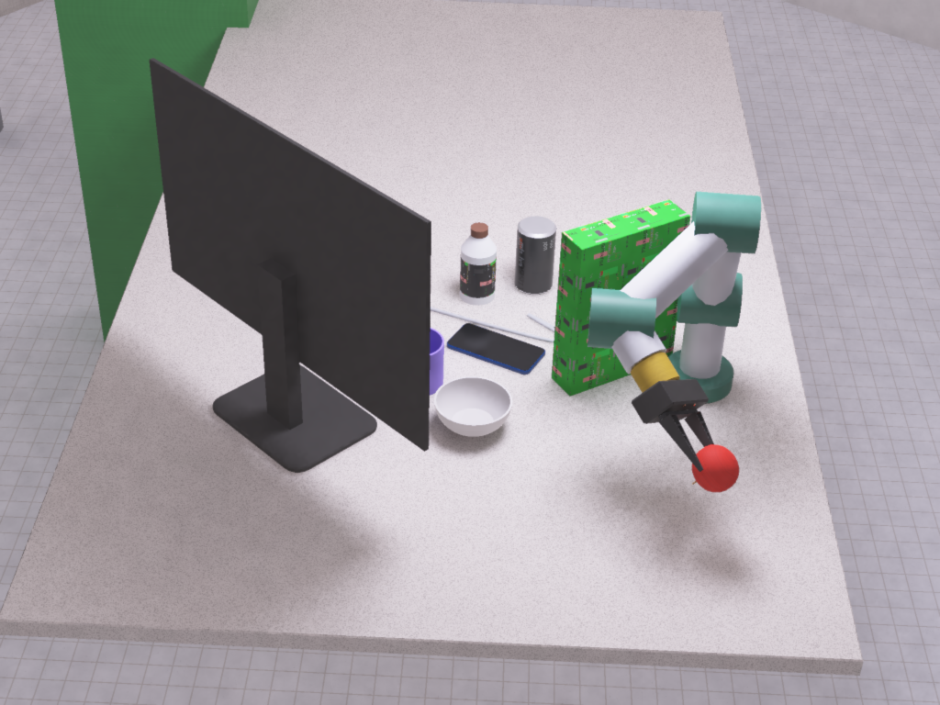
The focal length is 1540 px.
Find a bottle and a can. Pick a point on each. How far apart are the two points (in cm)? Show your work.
Bottle: at (477, 266), depth: about 255.0 cm
Can: at (535, 254), depth: about 257.3 cm
Difference across the image: about 9.9 cm
Depth difference = 257.3 - 255.0 = 2.3 cm
Total distance = sqrt(difference across the image^2 + depth difference^2) = sqrt(9.9^2 + 2.3^2) = 10.2 cm
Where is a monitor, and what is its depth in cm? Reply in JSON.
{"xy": [297, 276], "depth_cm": 216.0}
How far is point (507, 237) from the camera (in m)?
2.771
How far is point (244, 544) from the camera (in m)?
2.122
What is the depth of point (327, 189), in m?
2.014
